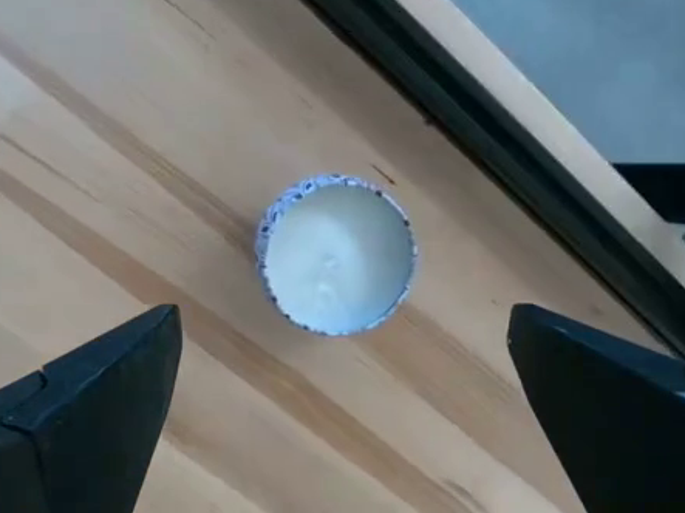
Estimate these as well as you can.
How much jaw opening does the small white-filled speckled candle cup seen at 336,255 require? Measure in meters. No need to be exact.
~0.06 meters
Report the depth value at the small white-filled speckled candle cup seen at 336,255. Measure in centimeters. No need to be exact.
~19 centimeters
